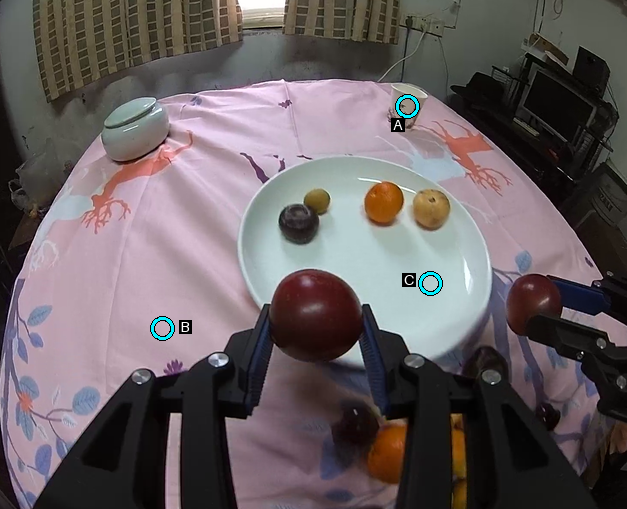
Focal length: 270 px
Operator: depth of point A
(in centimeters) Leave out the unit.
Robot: 40.2
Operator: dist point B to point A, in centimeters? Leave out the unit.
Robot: 49.2
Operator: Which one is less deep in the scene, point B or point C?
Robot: point B
